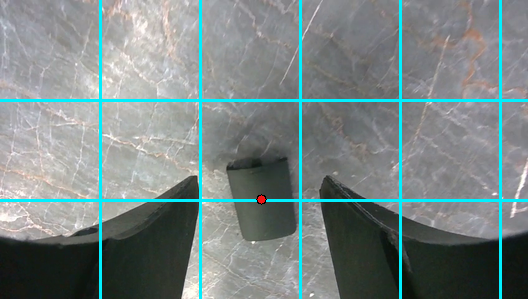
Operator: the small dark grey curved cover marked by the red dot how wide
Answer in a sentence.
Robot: It's about 38 millimetres across.
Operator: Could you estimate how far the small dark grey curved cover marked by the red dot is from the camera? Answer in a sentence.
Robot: The camera is 173 millimetres from the small dark grey curved cover marked by the red dot.
